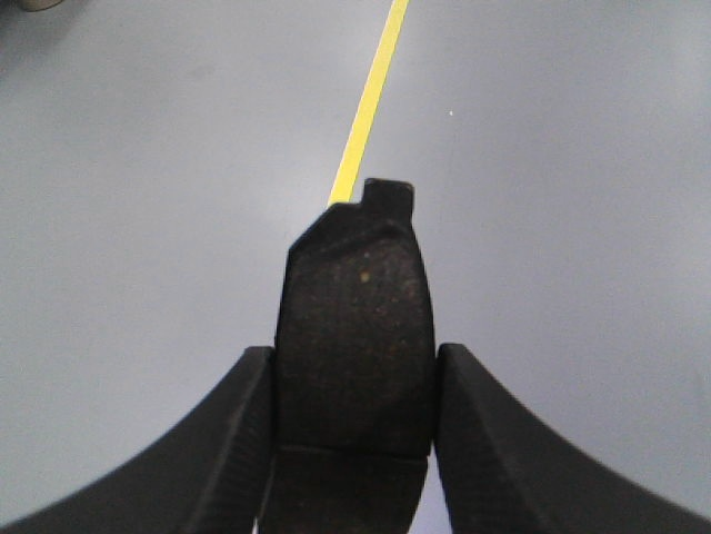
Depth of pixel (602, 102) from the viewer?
I'd say 167.6 cm.
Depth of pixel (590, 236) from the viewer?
I'd say 104.8 cm.
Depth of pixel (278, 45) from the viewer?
I'd say 206.3 cm.
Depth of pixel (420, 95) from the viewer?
I'd say 182.4 cm.
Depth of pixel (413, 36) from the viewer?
I'd say 201.0 cm.
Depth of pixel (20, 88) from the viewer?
I'd say 159.9 cm.
